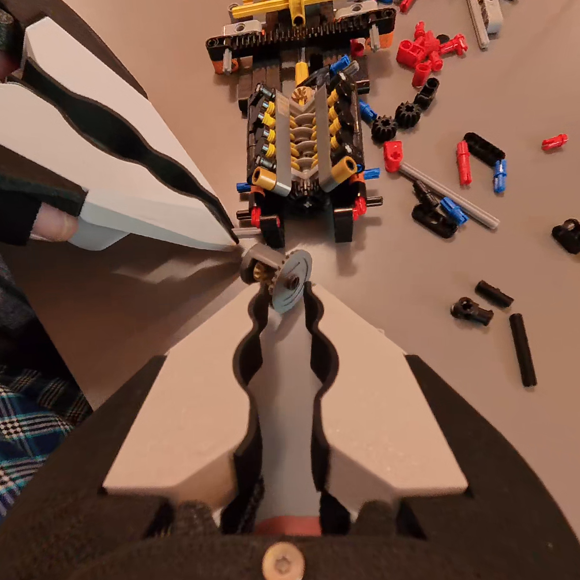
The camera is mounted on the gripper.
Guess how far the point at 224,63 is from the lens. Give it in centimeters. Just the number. 20.9
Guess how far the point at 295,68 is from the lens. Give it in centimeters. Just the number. 21.1
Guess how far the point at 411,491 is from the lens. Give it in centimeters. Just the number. 6.0
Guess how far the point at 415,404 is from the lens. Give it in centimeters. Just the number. 7.8
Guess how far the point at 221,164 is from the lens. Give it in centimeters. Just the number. 20.2
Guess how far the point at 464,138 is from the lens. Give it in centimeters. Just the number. 19.3
